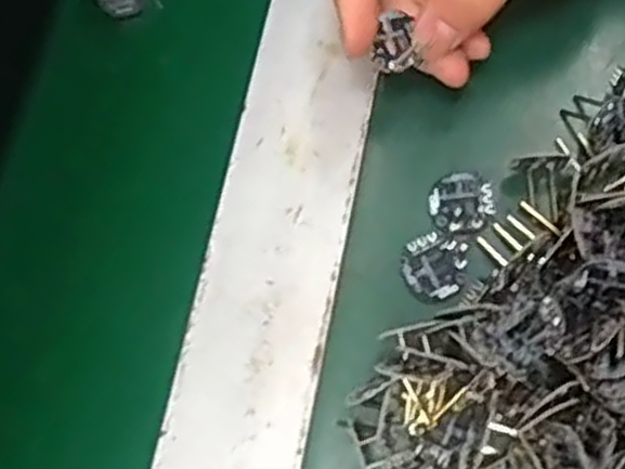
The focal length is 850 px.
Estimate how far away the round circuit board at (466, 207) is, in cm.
31.3
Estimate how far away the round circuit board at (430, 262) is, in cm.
30.4
